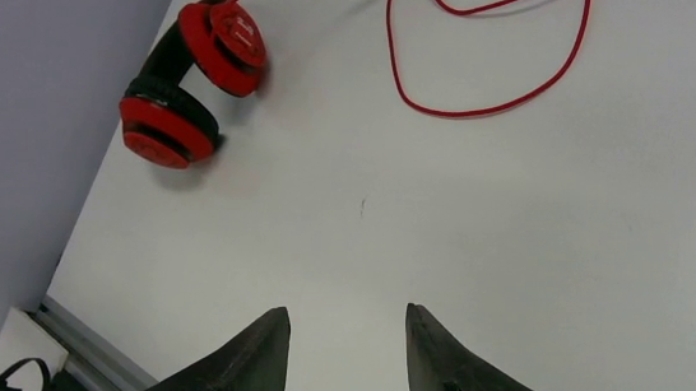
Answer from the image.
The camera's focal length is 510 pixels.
Input: Say the gripper slides left. Does it end up farther from the smaller red headphones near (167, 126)?
A. No
B. Yes
Output: A.
Input: Is the ear cup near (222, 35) offset to the right relative to the end effector?
A. Yes
B. No
Output: B.
Input: If the robot picked up the ear cup, which way would it have to carry it in the image to reach the smaller red headphones, down or up?
A. up
B. down
Output: B.
